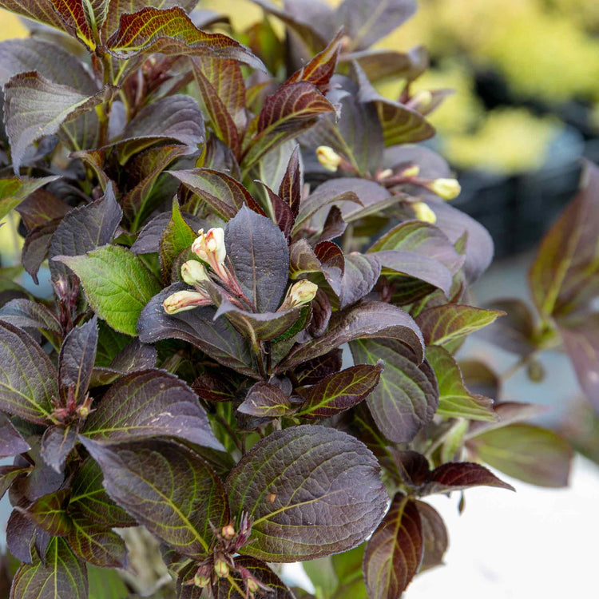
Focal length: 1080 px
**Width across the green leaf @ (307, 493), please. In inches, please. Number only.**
2.2

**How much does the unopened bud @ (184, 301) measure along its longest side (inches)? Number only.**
0.8

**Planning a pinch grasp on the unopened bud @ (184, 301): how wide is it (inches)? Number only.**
0.3

